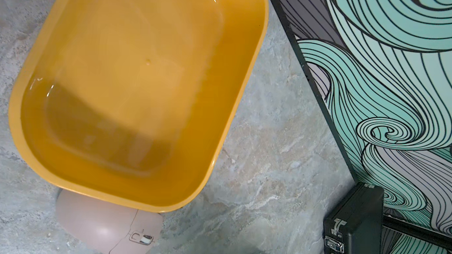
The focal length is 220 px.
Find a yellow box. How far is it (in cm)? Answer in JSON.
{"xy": [140, 75], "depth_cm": 23.0}
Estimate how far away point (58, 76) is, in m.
0.187
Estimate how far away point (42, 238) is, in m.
0.201
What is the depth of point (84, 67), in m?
0.199
